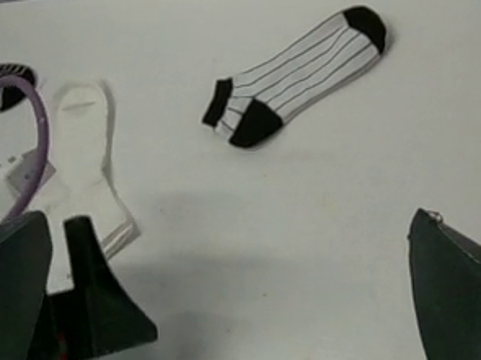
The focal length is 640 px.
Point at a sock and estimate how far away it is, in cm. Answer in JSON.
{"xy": [256, 103], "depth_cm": 64.4}
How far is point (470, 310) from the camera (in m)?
0.11
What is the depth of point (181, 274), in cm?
57.4
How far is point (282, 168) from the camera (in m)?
0.60
